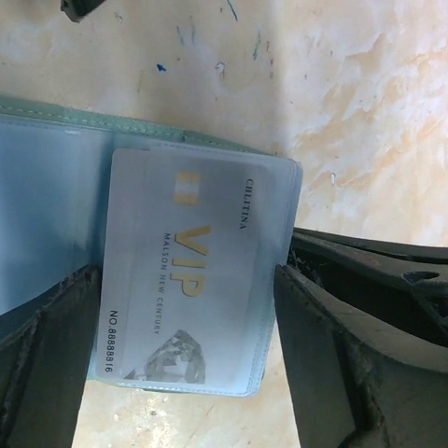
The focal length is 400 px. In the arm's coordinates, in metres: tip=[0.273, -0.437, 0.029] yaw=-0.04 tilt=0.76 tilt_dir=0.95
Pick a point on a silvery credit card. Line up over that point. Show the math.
Silvery credit card: pixel (188, 317)
Going straight down, the gripper lands at: (185, 276)
Offset right in the image ~ -0.002 m
Offset up in the image ~ -0.013 m
Image right, in the arm's axes = (cos(yaw), sin(yaw)) = (cos(-0.04), sin(-0.04)) = (0.999, -0.040)
Image up, in the arm's axes = (-sin(yaw), cos(yaw)) = (0.040, 0.999)
Move = offset right * image right + offset up * image up = -0.002 * (0.999, -0.040) + (-0.013) * (0.040, 0.999) = (-0.003, -0.013) m
Target = tip + move = (0.273, -0.437) + (-0.003, -0.013) = (0.270, -0.450) m
Length of the move = sqrt((-0.003)**2 + (-0.013)**2) = 0.013 m
Lined up to begin with (within 0.02 m)? 0.013 < 0.02, so yes
